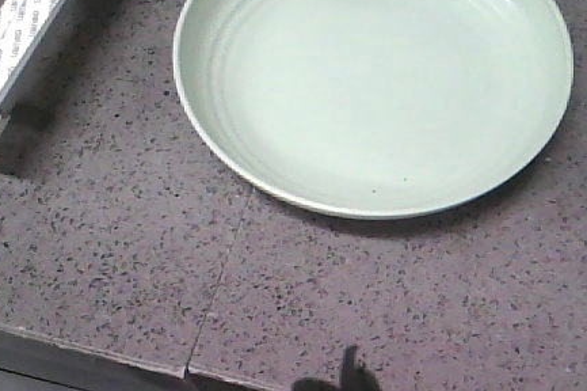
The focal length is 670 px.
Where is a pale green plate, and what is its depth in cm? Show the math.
Pixel: (374, 78)
Edge pixels: (175, 77), (571, 77)
Apparent size = 571 − 175 = 396 px
True size ≈ 19.4 cm
Depth = focal length × true size / apparent size = 670 × 19.4 / 396 = 32.8 cm
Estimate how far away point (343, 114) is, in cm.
34.7
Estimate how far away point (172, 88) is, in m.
0.360
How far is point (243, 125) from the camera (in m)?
0.340
